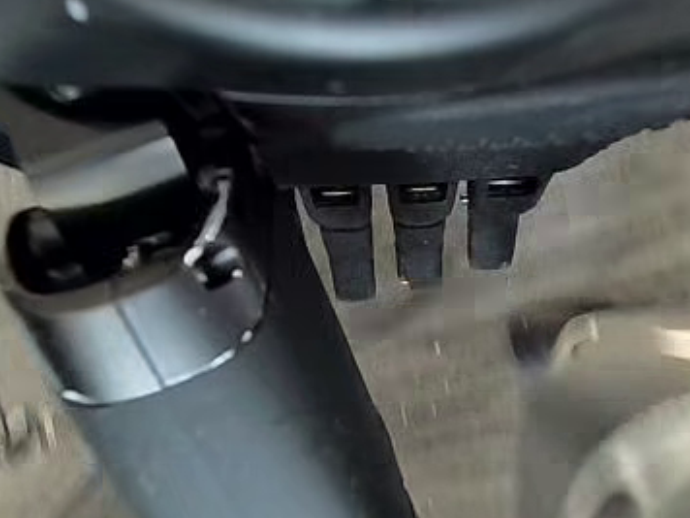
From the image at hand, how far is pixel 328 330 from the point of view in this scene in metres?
0.09

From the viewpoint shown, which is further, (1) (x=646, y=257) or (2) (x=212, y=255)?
(1) (x=646, y=257)

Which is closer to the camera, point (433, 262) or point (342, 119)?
point (342, 119)

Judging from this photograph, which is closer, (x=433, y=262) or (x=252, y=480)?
(x=252, y=480)

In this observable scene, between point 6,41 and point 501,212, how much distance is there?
3.85 inches

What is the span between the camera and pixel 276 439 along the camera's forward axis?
76 millimetres

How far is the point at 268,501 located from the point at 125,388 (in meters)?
0.03

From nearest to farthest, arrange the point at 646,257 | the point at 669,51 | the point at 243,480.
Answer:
the point at 669,51, the point at 243,480, the point at 646,257

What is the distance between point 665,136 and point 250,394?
0.64 m

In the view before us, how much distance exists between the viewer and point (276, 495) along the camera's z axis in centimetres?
7.9

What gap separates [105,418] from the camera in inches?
2.70

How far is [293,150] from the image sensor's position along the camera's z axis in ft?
0.23

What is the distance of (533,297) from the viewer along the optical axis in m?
0.64

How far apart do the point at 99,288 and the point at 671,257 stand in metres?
0.64

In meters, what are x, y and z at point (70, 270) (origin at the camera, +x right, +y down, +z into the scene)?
(-0.032, 0.002, 0.070)

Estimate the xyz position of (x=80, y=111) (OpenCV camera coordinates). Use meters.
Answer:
(-0.027, -0.015, 0.063)

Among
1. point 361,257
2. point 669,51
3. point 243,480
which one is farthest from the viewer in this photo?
point 361,257

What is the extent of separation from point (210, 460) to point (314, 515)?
20 mm

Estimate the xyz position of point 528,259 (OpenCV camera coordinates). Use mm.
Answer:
(199, 1, 639)

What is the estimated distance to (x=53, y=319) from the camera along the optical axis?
6.4 centimetres

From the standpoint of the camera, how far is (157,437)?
0.07m

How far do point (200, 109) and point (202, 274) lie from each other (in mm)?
17

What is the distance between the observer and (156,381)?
0.07m
